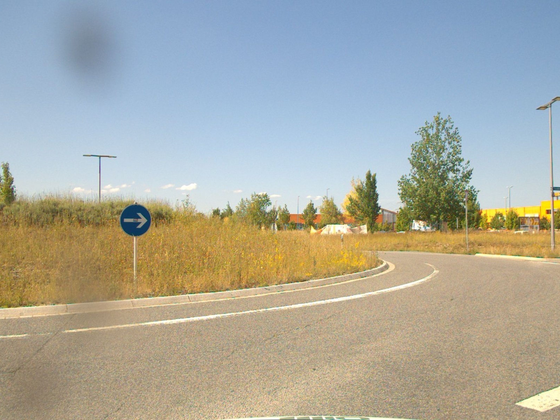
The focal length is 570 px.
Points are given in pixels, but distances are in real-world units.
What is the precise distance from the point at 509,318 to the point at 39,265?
30.1ft

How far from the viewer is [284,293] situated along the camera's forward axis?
10.8 metres

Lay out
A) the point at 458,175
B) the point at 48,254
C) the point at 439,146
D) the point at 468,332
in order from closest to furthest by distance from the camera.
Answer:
the point at 468,332 → the point at 48,254 → the point at 439,146 → the point at 458,175

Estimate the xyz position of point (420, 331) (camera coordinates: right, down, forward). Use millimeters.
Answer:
(1843, 1515, 7356)

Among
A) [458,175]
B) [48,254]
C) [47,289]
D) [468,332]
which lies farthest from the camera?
[458,175]

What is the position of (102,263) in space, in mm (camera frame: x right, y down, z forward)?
(-3863, 1095, 12398)

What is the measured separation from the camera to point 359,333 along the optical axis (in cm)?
729

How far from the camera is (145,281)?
10.4 m

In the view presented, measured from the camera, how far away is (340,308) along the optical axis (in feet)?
29.9

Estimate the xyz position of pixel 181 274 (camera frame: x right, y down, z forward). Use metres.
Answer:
(-1.92, 1.21, 11.10)

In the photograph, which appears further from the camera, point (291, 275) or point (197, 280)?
point (291, 275)

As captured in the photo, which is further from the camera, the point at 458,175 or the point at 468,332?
the point at 458,175

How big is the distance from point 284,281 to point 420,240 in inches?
1090

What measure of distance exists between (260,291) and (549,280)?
7.36m

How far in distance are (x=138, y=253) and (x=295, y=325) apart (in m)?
6.30

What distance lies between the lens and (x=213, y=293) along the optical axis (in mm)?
10141

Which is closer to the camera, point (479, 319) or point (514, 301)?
point (479, 319)

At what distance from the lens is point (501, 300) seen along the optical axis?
32.5ft

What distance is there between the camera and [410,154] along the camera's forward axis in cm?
5081

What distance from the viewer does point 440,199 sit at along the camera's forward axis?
162ft

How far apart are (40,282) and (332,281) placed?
237 inches

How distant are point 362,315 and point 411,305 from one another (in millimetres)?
1398

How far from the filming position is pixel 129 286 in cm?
1033
